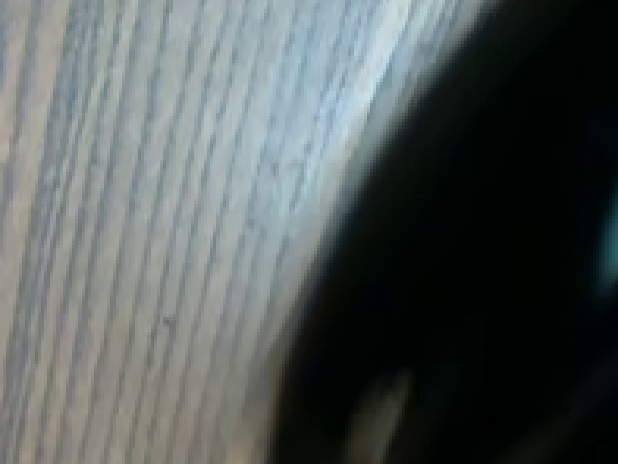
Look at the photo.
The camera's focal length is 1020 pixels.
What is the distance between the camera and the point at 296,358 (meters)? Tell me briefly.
0.354 meters.
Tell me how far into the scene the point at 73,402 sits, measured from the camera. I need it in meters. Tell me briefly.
Around 0.367 meters.
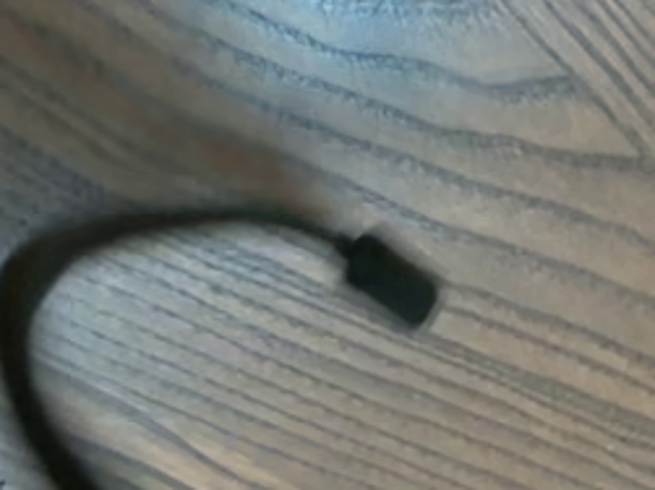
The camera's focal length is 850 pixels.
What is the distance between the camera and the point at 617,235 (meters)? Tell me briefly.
0.219 meters.
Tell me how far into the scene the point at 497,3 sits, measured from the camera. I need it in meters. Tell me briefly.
Around 0.180 meters.
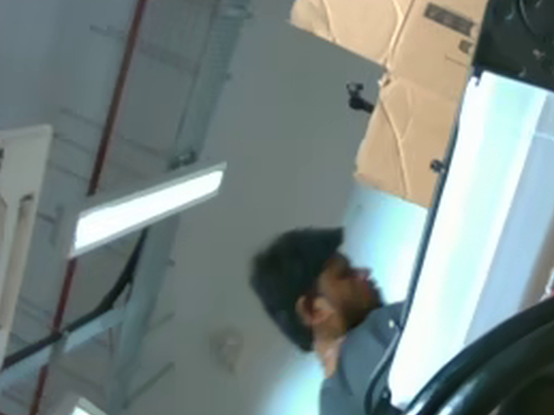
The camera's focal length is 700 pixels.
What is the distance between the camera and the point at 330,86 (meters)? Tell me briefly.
4.224 meters.
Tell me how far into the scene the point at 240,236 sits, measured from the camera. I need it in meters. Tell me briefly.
Around 4.615 meters.
